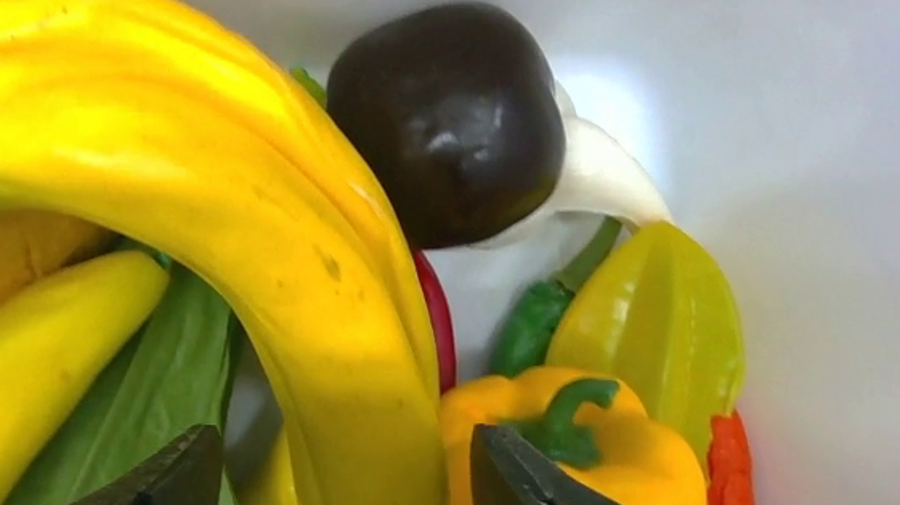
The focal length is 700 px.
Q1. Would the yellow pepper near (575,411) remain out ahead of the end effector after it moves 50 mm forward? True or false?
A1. False

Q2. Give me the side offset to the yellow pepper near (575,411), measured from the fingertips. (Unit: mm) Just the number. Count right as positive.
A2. 57

